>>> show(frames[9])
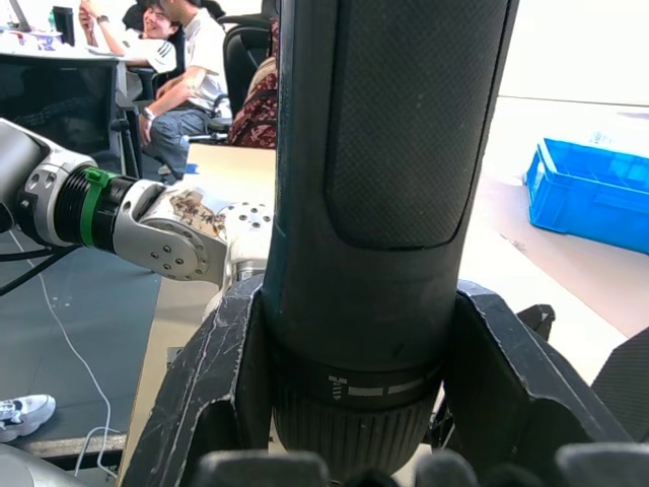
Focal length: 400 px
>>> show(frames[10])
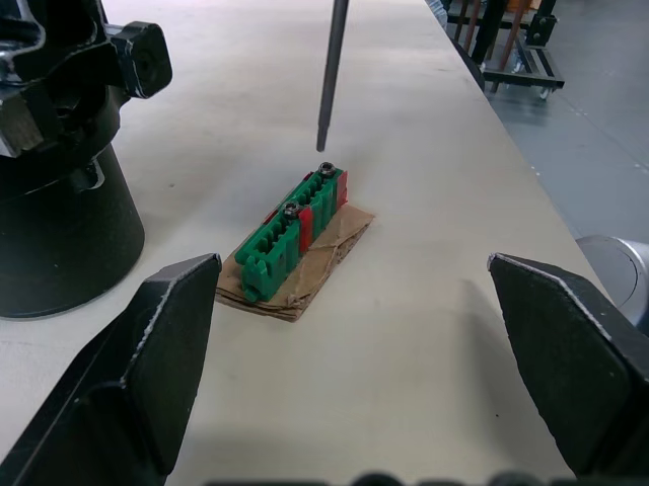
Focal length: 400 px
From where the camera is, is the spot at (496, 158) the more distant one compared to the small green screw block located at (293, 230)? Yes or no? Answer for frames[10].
Yes.
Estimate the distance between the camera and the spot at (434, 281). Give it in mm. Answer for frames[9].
67 millimeters.
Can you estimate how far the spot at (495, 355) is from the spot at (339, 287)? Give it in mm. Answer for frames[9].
27 millimeters.
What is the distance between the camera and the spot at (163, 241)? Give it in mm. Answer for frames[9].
251 millimeters.
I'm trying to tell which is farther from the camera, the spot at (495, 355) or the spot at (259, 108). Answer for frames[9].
The spot at (259, 108).
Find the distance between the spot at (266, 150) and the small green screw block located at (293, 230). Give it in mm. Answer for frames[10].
65 millimeters.
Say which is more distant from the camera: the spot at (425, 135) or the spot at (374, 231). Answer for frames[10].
The spot at (425, 135).
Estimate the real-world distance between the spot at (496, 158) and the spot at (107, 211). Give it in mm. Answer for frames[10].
140 millimeters.
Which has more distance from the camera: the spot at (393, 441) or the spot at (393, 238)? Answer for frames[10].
The spot at (393, 238).
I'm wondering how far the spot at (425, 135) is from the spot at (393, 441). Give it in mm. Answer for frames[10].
128 millimeters.
